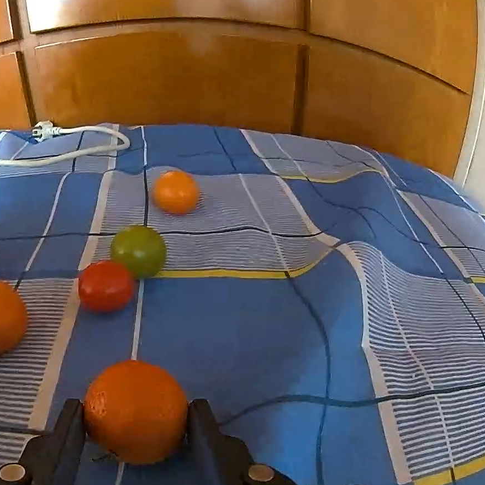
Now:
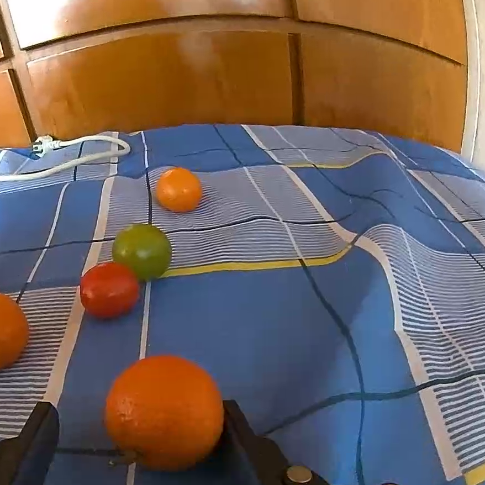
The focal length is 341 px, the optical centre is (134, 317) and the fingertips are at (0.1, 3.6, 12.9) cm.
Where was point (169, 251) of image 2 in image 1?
[163, 253]
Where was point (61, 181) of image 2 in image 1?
[60, 171]
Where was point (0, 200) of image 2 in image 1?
out of view
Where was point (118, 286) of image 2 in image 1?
[114, 283]
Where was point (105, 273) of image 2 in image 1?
[102, 270]
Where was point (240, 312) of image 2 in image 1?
[225, 318]
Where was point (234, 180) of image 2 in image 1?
[229, 186]
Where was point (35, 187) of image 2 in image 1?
[34, 174]
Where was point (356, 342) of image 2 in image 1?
[331, 350]
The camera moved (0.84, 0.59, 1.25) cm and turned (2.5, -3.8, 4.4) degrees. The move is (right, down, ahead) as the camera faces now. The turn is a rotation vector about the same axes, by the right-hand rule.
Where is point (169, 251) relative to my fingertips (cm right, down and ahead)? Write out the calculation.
Match in image 1: (163, 253)
Lens distortion: small
Corrected for the turn = (163, 253) rotated by (-2.5, 3.8, -4.4) degrees = (181, 265)
Disparity in y = 265 - 251 = 14 px
Pixels from centre = 265 - 317 = -52 px
Depth = (focal length * move down - pixels from centre * move ahead) / disparity = (341 * 0.59 - (-52) * 1.25) / 14 = (201.19 - (-65)) / 14 = 266.19 / 14 = 19.0 cm
Right of the camera = (x - centre x) * depth / focal length = (169 - 134) * 19.0 / 341 = 2.0 cm
Down from the camera = (y - centre y) * depth / focal length = (251 - 317) * 19.0 / 341 = -3.7 cm
Offset = (right, down, depth) - fingertips = (2.0, -3.7, 19.0) - (0.1, 3.6, 12.9) = (1.9, -7.3, 6.1) cm
Would the fingertips close on that exact spot? no
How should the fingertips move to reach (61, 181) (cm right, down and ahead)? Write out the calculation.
Match in image 1: (60, 171)
Lens distortion: too large to triangulate
Estimated depth ~ 30.7 cm
Right of the camera ~ -7.1 cm
Down from the camera ~ -13.2 cm
Offset = (right, down, depth) - fingertips = (-7.1, -13.2, 30.7) - (0.1, 3.6, 12.9) = (-7.2, -16.8, 17.8) cm
Would the fingertips close on that exact spot? no
